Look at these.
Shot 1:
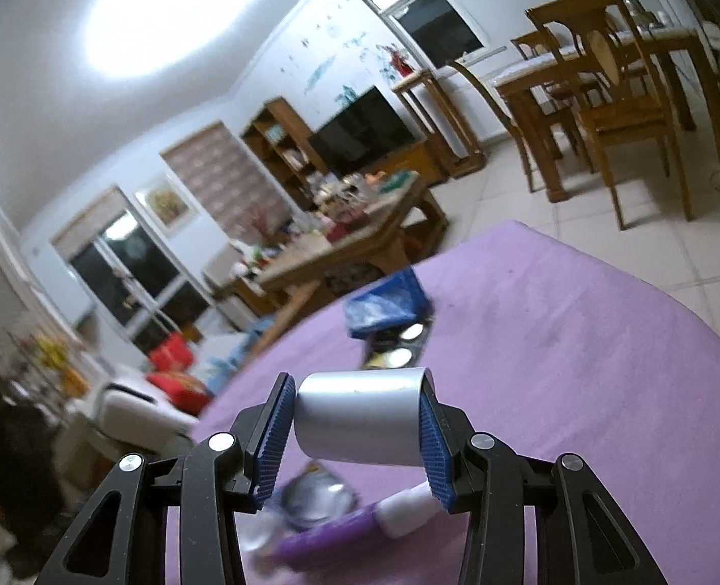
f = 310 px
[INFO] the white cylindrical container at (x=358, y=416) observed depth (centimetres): 10.8
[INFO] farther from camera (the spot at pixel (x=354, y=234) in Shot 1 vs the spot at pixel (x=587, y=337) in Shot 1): spot at pixel (x=354, y=234) in Shot 1
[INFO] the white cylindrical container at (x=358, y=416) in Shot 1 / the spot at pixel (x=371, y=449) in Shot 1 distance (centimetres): 1.4
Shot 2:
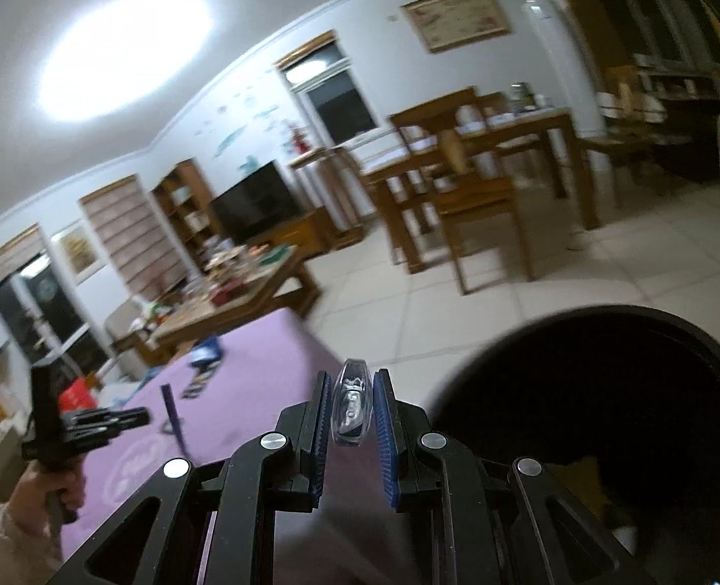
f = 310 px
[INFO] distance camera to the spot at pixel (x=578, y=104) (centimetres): 222.2
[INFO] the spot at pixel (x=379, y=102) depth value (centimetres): 315.9
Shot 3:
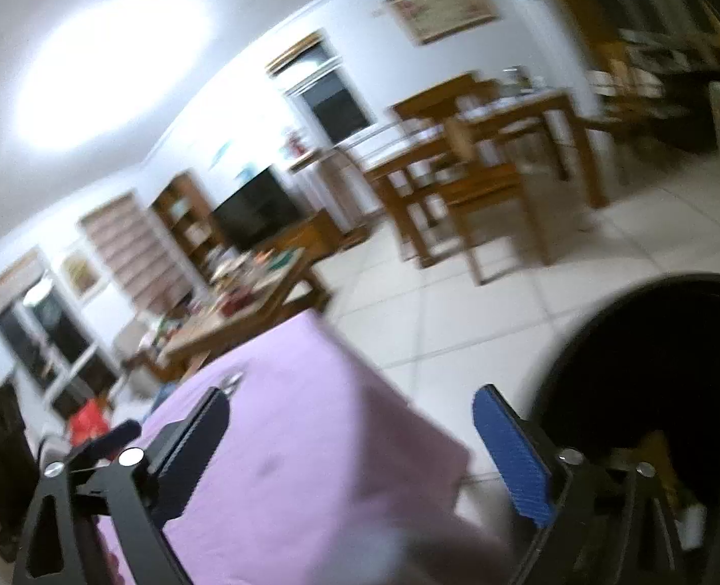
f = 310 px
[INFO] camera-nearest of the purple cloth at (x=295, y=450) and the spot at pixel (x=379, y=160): purple cloth at (x=295, y=450)
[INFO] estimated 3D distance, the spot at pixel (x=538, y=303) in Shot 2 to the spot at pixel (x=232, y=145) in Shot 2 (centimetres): 409.9
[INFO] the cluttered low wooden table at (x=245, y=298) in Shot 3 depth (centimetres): 200.8
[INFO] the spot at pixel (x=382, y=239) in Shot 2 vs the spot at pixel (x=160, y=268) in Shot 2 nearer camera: spot at pixel (x=382, y=239) in Shot 2
